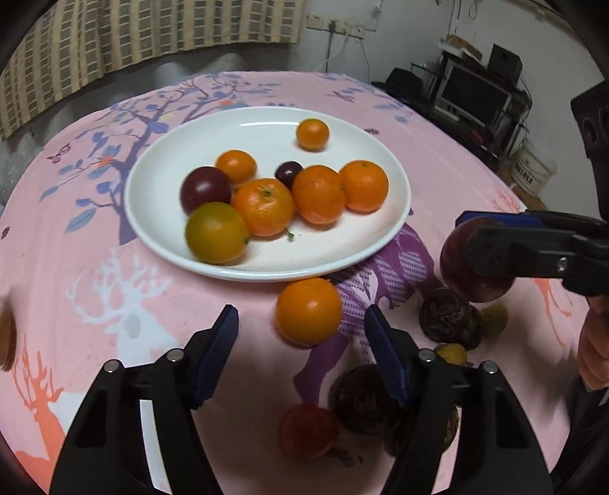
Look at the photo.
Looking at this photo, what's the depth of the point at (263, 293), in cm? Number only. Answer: 14.8
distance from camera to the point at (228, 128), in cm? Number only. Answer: 24.9
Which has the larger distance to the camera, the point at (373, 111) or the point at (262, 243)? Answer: point at (373, 111)
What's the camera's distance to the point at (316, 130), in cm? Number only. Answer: 23.1
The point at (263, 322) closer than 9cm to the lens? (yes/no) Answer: no
